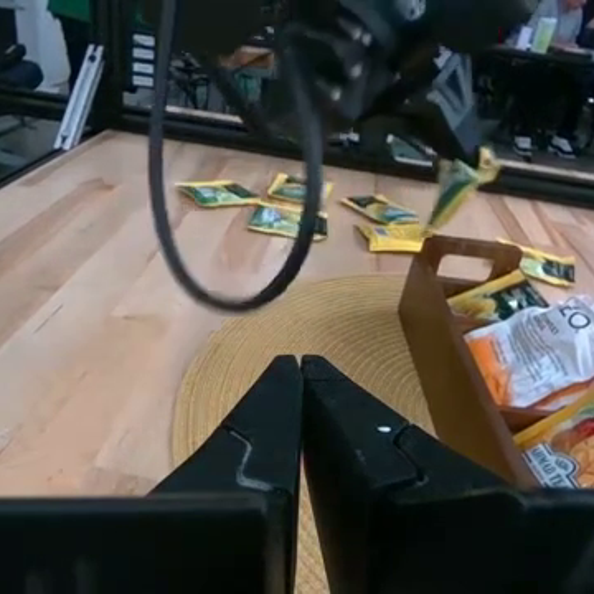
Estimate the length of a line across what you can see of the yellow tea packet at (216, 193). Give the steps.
Actual size ≈ 7.8 cm
Endpoints: (183, 193), (254, 193)
Apparent size = 254 - 183 = 71 px
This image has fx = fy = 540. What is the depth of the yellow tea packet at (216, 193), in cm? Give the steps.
Depth = focal length × actual size / apparent size = 540 × 7.8 / 71 = 59.3 cm
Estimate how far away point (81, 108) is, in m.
0.683
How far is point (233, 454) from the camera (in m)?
0.066
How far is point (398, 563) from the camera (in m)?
0.054
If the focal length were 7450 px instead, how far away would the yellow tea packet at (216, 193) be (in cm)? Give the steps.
Depth = focal length × actual size / apparent size = 7450 × 7.8 / 71 = 818.5 cm
